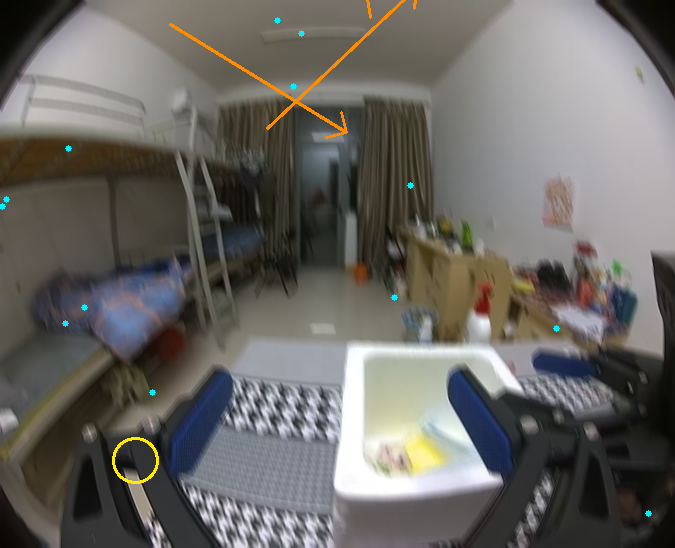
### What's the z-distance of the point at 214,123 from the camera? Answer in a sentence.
The depth is 314.2 centimeters.

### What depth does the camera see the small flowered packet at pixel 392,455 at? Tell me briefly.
Close to 24.8 centimeters.

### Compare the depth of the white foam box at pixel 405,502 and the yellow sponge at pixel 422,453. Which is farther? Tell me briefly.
the yellow sponge

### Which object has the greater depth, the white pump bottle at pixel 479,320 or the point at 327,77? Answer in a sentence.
That's the point at 327,77.

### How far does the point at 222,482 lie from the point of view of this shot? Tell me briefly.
Approximately 24.0 centimeters.

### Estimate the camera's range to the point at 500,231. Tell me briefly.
191.2 centimeters, roughly.

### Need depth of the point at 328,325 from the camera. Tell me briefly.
Somewhere near 230.0 centimeters.

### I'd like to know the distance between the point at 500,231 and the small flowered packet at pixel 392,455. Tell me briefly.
Approximately 224.9 centimeters.

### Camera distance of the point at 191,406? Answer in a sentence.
That's 7.7 centimeters.

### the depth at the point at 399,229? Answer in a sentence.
It's roughly 341.7 centimeters from the lens.

